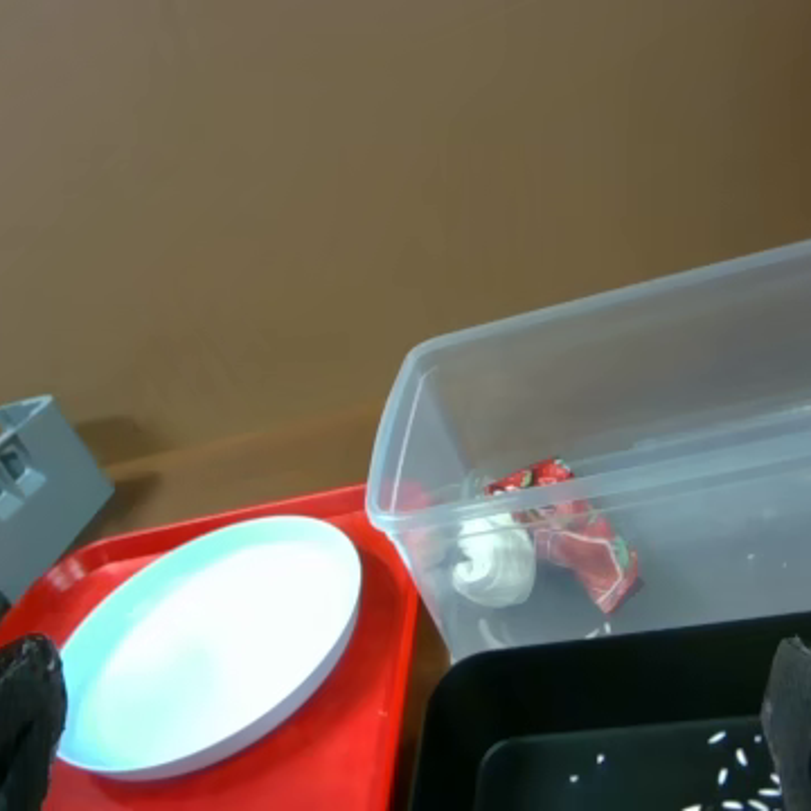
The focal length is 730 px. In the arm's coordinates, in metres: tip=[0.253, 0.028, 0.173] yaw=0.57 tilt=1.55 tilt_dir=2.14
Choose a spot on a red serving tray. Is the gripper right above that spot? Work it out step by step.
Red serving tray: at (318, 764)
Where the gripper would land: below the picture
Gap right in the picture ≈ -0.104 m
Gap up in the picture ≈ 0.146 m
Picture right, in the arm's axes = (cos(yaw), sin(yaw)) = (cos(0.57), sin(0.57)) = (0.842, 0.540)
Picture up, in the arm's axes = (-sin(yaw), cos(yaw)) = (-0.540, 0.842)
Move = gap right * picture right + gap up * picture up = -0.104 * (0.842, 0.540) + 0.146 * (-0.540, 0.842) = (-0.166, 0.067) m
Target = tip + move = (0.253, 0.028) + (-0.166, 0.067) = (0.087, 0.095) m
Distance to move = sqrt((-0.166)^2 + 0.067^2) = 0.179 m
Lined up (within 0.02 m)? 0.179 >= 0.02, so no
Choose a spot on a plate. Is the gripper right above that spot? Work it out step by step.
Plate: at (203, 652)
Where the gripper would land: below the picture
Gap right in the picture ≈ -0.184 m
Gap up in the picture ≈ 0.237 m
Picture right, in the arm's axes = (cos(yaw), sin(yaw)) = (cos(0.57), sin(0.57)) = (0.842, 0.540)
Picture up, in the arm's axes = (-sin(yaw), cos(yaw)) = (-0.540, 0.842)
Move = gap right * picture right + gap up * picture up = -0.184 * (0.842, 0.540) + 0.237 * (-0.540, 0.842) = (-0.283, 0.100) m
Target = tip + move = (0.253, 0.028) + (-0.283, 0.100) = (-0.030, 0.128) m
Distance to move = sqrt((-0.283)^2 + 0.100^2) = 0.300 m
Lined up (within 0.02 m)? 0.300 >= 0.02, so no
